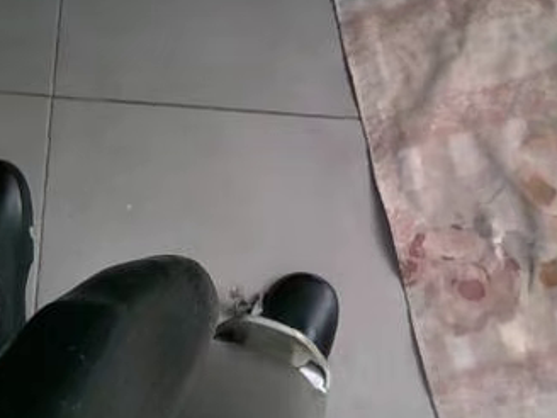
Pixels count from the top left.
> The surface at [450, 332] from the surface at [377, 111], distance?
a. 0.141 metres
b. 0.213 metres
b.
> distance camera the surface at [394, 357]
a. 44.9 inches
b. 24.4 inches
b.
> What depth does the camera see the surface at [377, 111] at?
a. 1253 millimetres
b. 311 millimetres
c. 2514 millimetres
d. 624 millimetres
d.
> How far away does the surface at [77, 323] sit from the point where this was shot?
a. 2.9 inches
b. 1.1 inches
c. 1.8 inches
a.
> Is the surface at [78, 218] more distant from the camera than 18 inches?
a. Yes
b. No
a.
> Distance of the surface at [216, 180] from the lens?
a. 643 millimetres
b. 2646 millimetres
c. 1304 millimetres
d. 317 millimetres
a.
